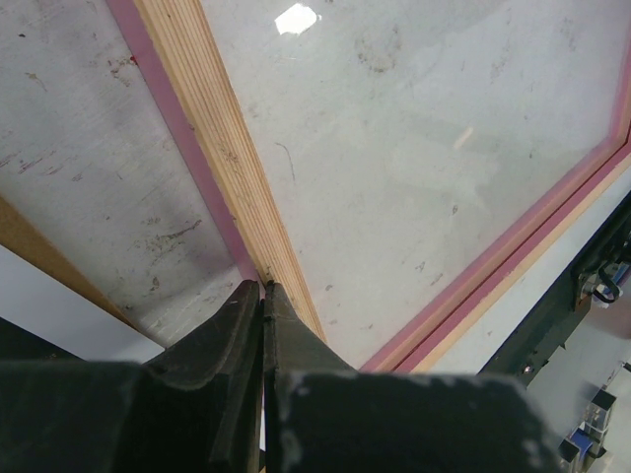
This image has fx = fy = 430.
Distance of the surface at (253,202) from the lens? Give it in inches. about 5.6 inches
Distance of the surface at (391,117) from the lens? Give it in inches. about 7.4 inches
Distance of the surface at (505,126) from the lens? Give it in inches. about 9.9 inches
